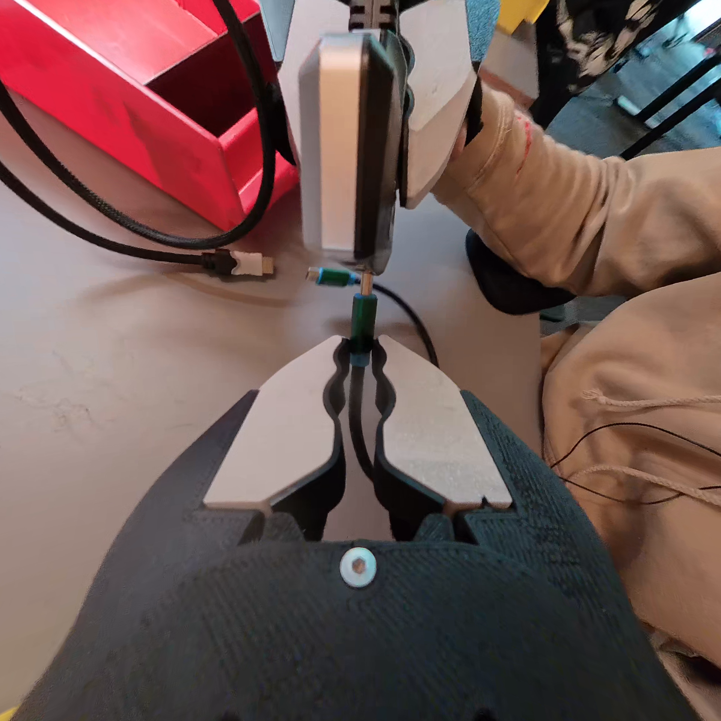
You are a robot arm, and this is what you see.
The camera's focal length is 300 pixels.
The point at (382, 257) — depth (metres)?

0.10 m.

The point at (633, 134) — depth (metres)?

2.37 m.

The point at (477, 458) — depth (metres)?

0.07 m.

